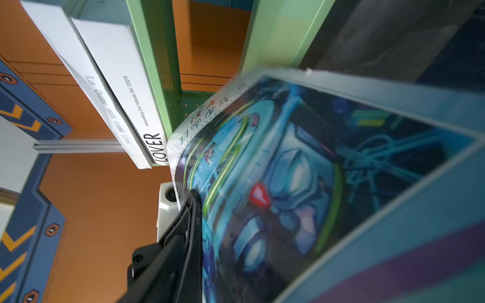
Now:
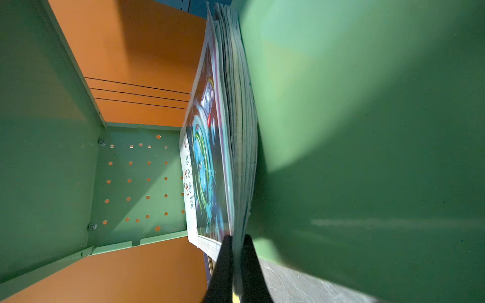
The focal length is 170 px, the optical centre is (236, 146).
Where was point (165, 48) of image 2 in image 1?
[216, 39]
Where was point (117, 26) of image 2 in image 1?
[187, 28]
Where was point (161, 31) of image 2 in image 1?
[213, 26]
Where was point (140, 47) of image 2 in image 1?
[200, 41]
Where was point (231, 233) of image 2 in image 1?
moved
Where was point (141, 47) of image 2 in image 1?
[200, 41]
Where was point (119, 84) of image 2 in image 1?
[185, 75]
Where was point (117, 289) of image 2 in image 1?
hidden
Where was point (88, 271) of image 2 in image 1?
hidden
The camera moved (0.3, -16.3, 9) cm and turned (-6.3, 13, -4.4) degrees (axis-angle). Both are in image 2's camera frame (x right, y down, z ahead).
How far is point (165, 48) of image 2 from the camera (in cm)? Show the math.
Match in image 1: (216, 39)
Lens distortion: small, but non-square pixels can throw off triangulation
Estimated depth ≈ 34.2 cm
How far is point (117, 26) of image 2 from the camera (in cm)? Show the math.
Match in image 1: (187, 28)
Lens distortion: small, but non-square pixels can throw off triangulation
Estimated depth ≈ 29.1 cm
